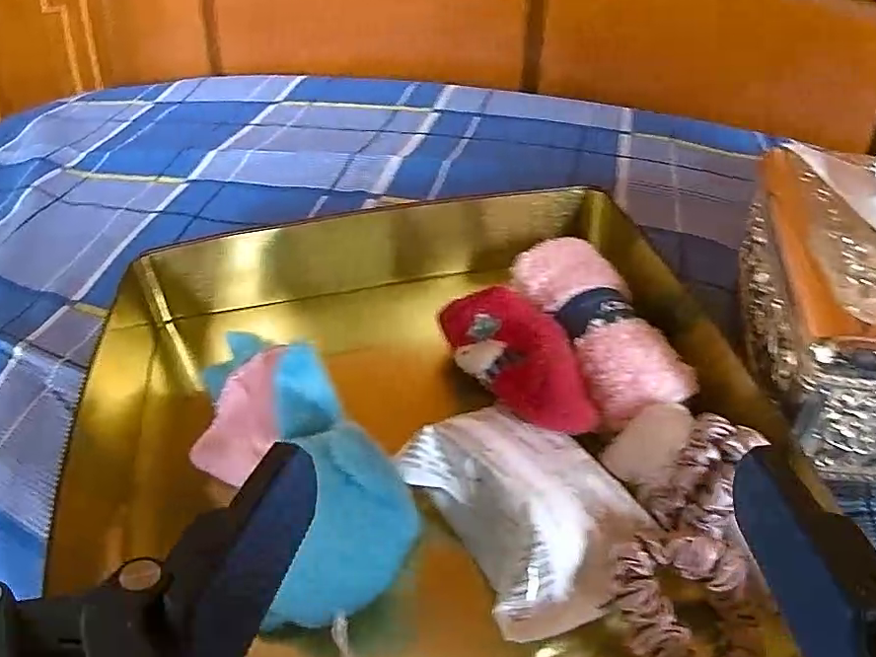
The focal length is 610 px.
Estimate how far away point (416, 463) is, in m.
0.223
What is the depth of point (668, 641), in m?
0.164
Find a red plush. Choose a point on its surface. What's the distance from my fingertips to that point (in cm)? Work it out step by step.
Where the fingertips would meet: at (519, 436), depth ≈ 13.1 cm
Red plush: at (517, 359), depth ≈ 26.1 cm
Ahead = object depth - fingertip depth = 26.1 - 13.1 = 13.0 cm
Right of the fingertips ≈ -0.1 cm
Down from the fingertips ≈ 0.0 cm
Straight-line distance = sqrt(ahead^2 + right^2 + down^2) = sqrt(13.0^2 + (-0.1)^2 + 0.0^2) = 13.0 cm
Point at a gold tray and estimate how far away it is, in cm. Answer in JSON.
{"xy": [370, 242], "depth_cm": 33.6}
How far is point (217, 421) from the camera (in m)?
0.229
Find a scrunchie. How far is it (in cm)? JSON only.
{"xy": [685, 577], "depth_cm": 18.4}
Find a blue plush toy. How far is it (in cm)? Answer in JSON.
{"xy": [339, 522], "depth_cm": 17.0}
